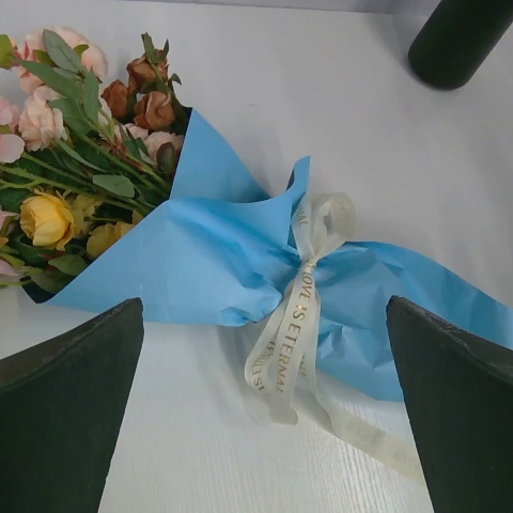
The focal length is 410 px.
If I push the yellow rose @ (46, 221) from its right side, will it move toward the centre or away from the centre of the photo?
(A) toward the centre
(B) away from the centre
B
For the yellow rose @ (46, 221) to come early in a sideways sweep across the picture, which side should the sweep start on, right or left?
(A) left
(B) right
A
